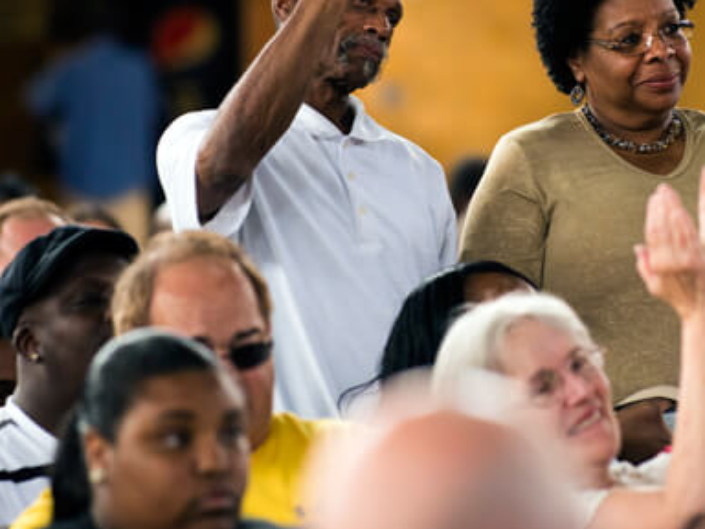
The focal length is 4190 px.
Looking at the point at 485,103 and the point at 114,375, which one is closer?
the point at 114,375

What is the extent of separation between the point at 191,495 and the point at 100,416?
219mm

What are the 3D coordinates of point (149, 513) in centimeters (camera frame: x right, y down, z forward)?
(-24, 29, 496)

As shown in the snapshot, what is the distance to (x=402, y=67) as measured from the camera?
21.7m

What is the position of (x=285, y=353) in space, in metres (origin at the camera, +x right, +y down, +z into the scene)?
(-0.11, 0.15, 7.17)

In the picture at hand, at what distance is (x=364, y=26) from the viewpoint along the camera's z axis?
7.30 metres

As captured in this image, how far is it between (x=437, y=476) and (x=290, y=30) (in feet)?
13.3

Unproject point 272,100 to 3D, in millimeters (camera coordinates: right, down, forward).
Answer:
(-128, -264, 6736)

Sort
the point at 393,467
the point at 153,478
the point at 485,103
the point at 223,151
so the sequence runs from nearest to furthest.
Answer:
the point at 393,467 → the point at 153,478 → the point at 223,151 → the point at 485,103

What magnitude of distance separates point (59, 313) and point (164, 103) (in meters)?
18.2

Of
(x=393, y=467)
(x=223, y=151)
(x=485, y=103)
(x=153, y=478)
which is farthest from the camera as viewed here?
(x=485, y=103)

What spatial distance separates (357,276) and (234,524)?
2.27m

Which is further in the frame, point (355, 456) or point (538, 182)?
point (538, 182)

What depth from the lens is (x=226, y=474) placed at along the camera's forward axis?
495 centimetres

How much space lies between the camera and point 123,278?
608 centimetres

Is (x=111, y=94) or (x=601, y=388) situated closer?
(x=601, y=388)

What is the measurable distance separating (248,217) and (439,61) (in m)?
14.5

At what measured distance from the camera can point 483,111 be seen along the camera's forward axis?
71.4ft

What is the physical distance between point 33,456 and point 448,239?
138cm

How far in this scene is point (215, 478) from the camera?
4.94 meters

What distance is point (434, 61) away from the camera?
71.2 feet

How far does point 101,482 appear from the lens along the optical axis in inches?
200

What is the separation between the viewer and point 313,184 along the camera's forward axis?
7.37 meters
